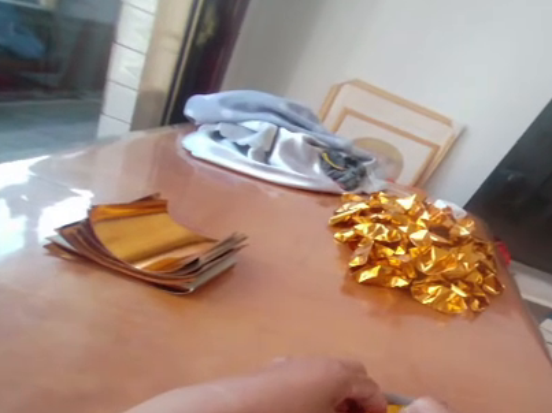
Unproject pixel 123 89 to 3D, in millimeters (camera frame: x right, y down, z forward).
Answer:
(-419, -436, 1604)

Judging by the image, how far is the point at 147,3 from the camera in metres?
1.439

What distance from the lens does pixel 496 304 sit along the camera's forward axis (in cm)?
62.3

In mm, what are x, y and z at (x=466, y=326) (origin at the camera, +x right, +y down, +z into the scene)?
(261, 217, 535)

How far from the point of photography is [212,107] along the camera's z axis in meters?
1.057

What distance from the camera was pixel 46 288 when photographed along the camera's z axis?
430mm

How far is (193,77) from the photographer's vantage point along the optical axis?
153.9cm

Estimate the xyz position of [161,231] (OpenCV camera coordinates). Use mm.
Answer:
(-114, 41, 508)

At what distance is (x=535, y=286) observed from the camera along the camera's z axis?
4.781 ft

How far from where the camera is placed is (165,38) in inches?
56.87

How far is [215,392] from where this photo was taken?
0.248m

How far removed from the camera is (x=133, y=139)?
1663 mm

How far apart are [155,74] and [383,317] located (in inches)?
50.06
